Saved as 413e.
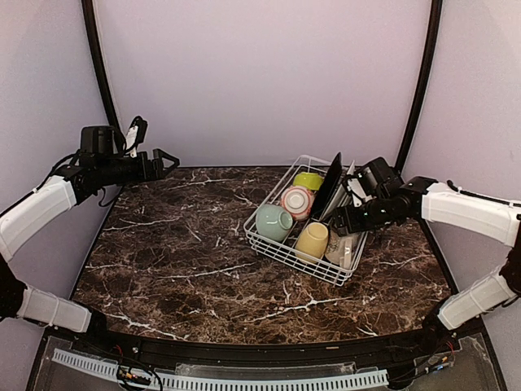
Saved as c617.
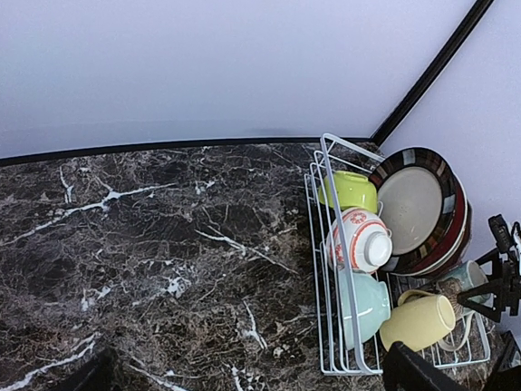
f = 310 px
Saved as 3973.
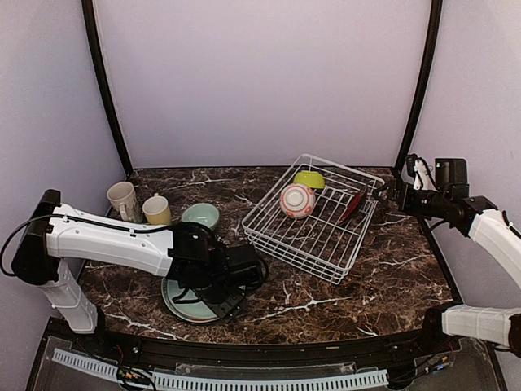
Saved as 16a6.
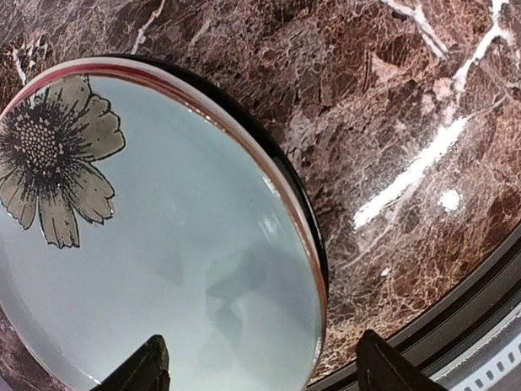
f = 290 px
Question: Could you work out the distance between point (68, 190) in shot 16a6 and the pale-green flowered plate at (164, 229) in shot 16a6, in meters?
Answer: I'd say 0.054 meters.

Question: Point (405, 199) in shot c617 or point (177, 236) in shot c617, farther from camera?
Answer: Point (405, 199) in shot c617.

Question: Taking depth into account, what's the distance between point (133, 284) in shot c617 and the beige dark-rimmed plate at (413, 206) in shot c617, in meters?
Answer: Around 0.438 meters.

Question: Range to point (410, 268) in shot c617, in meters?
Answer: Its depth is about 0.432 meters.

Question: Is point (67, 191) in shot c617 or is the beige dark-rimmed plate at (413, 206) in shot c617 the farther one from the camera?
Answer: The beige dark-rimmed plate at (413, 206) in shot c617 is further.

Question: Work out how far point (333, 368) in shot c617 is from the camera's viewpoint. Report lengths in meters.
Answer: Its depth is about 0.377 meters.

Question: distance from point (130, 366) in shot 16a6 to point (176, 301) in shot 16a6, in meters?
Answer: Just about 0.055 meters.

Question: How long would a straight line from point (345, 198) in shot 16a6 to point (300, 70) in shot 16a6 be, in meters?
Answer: It's about 0.067 meters.

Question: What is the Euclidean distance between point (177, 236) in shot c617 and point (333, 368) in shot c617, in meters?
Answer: Estimated: 0.288 meters.

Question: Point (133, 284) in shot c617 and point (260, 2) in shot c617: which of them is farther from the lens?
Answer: My answer is point (260, 2) in shot c617.

